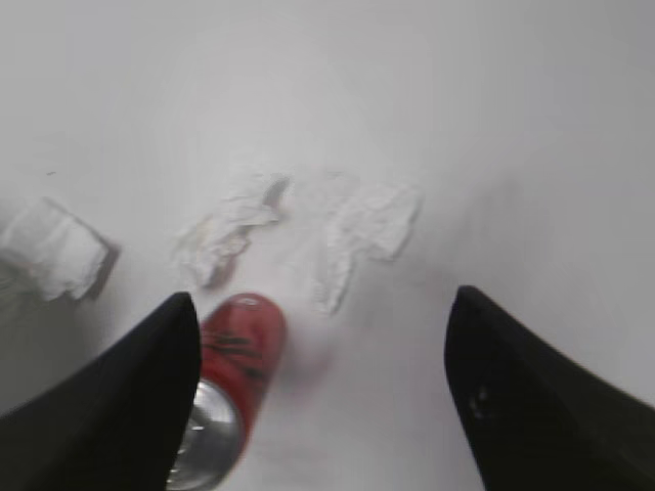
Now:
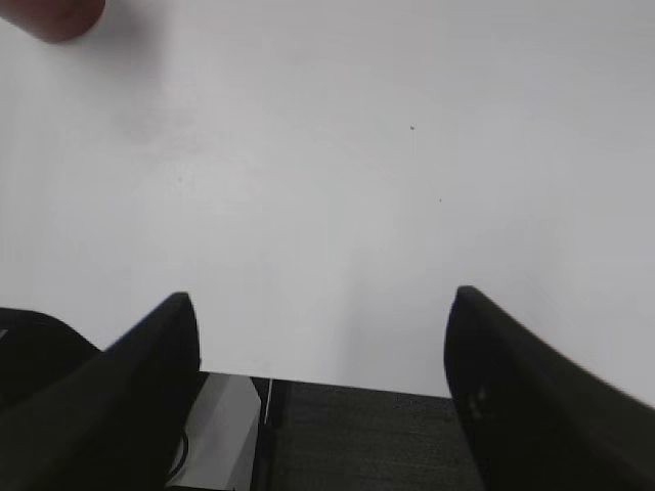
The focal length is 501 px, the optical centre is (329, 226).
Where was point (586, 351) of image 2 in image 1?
out of view
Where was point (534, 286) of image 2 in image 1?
out of view
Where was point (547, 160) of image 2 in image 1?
out of view
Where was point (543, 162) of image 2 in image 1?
out of view
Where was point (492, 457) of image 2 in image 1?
on the gripper
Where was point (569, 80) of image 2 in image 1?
out of view
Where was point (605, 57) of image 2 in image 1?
out of view
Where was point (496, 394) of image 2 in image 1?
on the gripper
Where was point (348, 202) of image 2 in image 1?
out of view
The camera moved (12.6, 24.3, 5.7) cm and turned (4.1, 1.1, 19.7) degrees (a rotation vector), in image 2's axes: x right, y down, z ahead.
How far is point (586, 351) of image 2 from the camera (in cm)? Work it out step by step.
Match in image 1: out of view, so can't triangulate
Depth ≈ 28.4 cm
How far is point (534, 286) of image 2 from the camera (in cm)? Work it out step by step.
Match in image 1: out of view, so can't triangulate
Depth ≈ 28.3 cm
